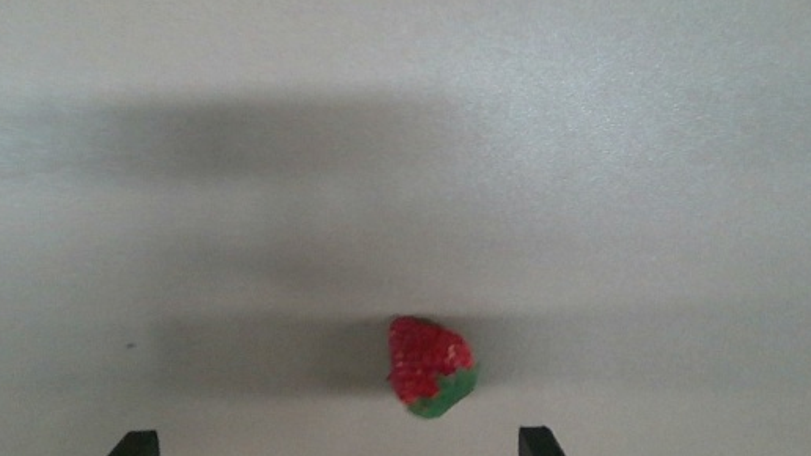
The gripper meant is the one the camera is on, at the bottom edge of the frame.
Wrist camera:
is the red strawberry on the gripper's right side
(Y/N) Y
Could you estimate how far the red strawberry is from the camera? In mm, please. 208 millimeters
